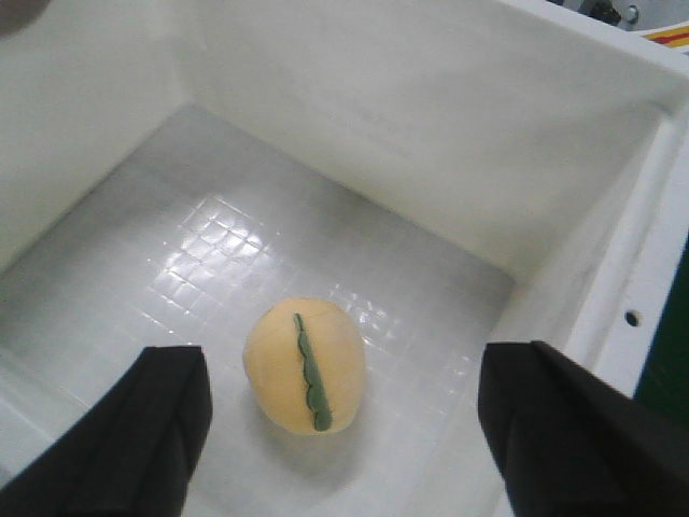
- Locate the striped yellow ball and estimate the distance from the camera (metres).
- (304,367), 0.302m
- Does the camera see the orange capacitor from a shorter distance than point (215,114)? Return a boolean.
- This image doesn't seem to have an orange capacitor in it.
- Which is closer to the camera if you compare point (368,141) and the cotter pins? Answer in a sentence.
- No cotter pins in view, so I can't say.
